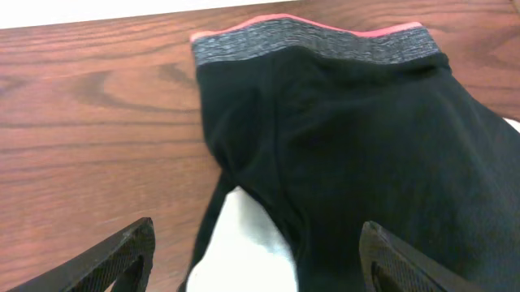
**Question:** how far forward must the claw go to be level with the waistband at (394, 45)
Answer in a sentence.
**Answer:** The along-axis distance from the fingertips to the waistband works out to 0.187 m.

**Question:** Does the waistband sit on the left-hand side of the gripper in this picture? Return a boolean.
**Answer:** False

**Question:** How far vertically does the waistband sit from the gripper's forward line, in the gripper's own frame? Answer in a sentence.
**Answer:** In the gripper's own frame, the waistband's up/down displacement from the approach line is 0.055 m up.

